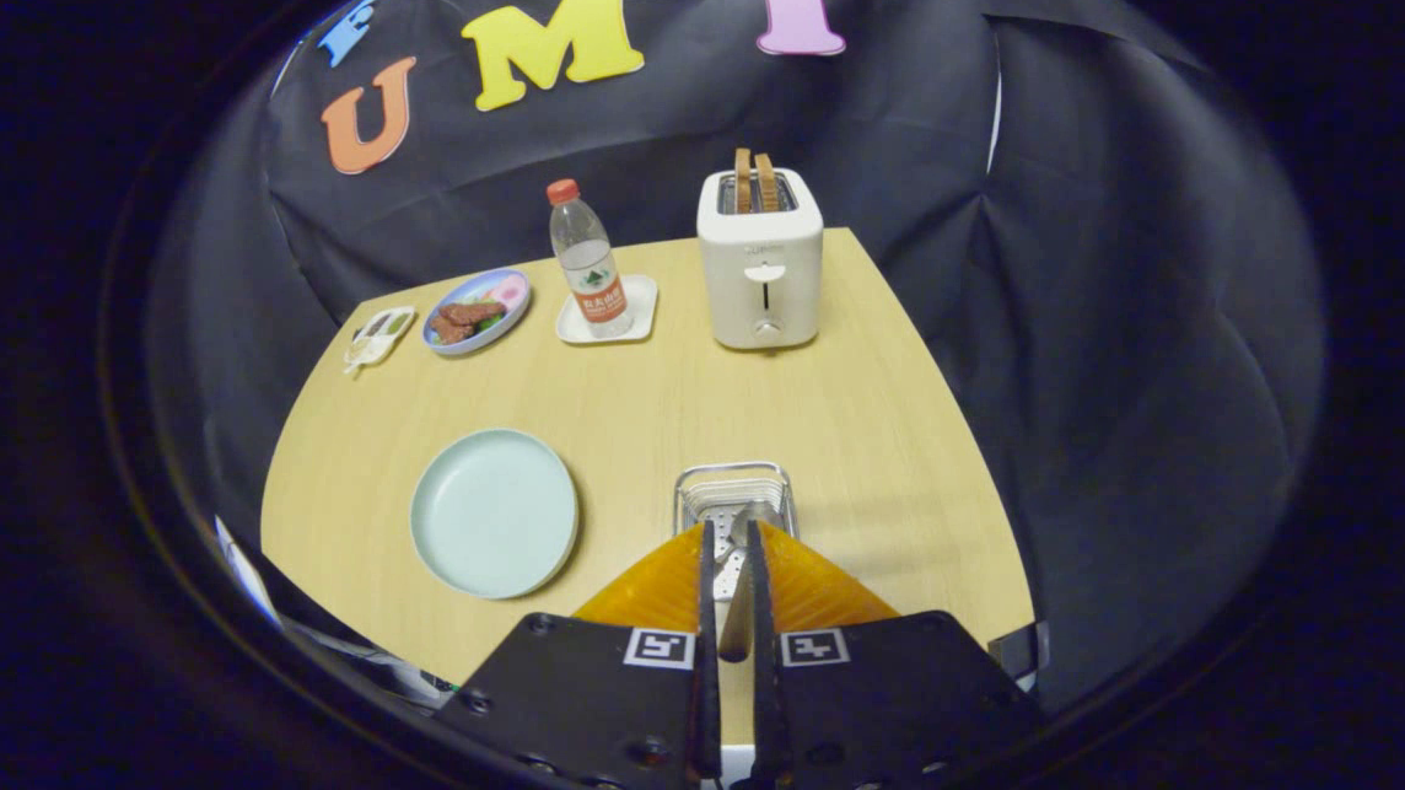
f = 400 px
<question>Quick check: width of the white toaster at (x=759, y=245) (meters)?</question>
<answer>Close to 0.112 meters.</answer>
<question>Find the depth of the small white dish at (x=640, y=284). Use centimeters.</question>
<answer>That's 57.6 centimeters.</answer>
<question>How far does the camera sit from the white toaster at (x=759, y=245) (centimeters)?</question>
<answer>Around 34.8 centimeters.</answer>
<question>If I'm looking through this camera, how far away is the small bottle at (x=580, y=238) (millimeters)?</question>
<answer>It's 387 millimeters away.</answer>
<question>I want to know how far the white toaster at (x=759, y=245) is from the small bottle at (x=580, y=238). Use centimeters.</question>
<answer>19.6 centimeters</answer>
